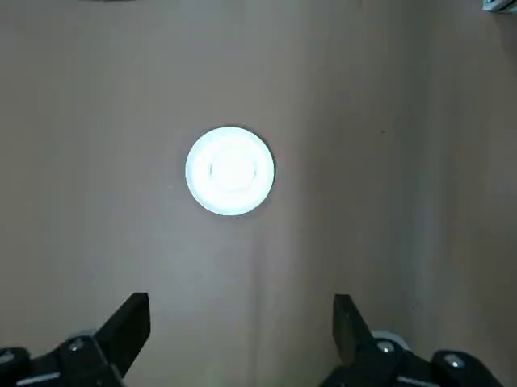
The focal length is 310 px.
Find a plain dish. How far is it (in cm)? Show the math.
Location: (230, 171)
Edges: (185, 170), (275, 170)
Size in pixels = 275 − 185 = 90 px
True size ≈ 19.0 cm
Depth = focal length × true size ÷ size in pixels = 310 × 19.0 ÷ 90 = 65.4 cm
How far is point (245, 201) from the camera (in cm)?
67.0
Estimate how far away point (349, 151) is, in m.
0.679
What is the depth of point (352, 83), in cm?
67.0
